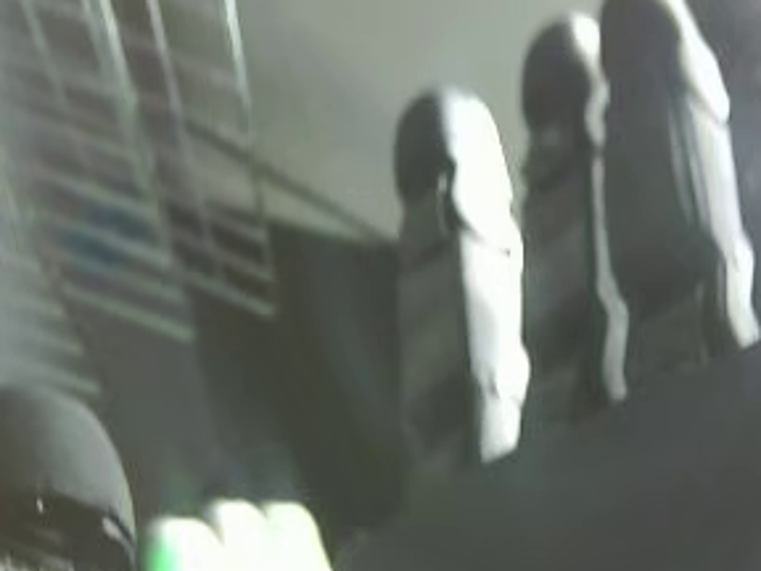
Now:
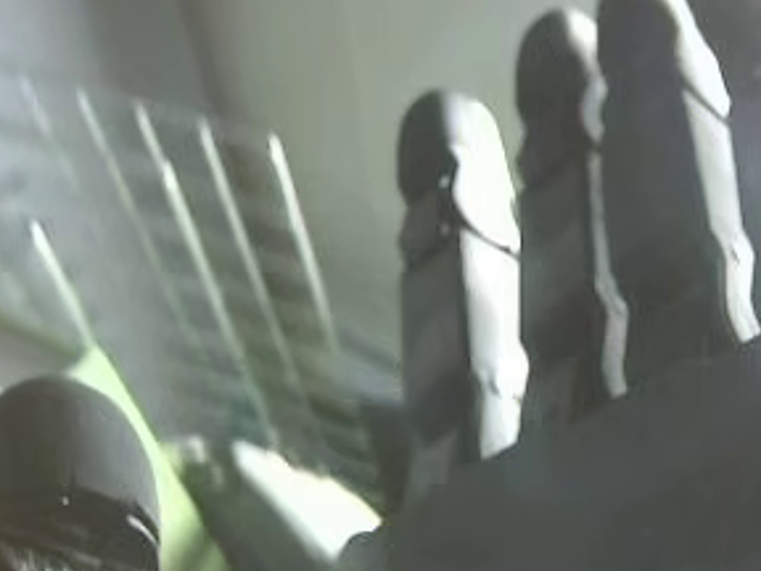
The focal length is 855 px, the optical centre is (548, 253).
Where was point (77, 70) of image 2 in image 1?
out of view
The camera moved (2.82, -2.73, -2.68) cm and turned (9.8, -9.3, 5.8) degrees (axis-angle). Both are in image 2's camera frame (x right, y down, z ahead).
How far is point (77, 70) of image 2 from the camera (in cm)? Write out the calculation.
In image 1: out of view, so can't triangulate
Depth by eye ≈ 36.7 cm
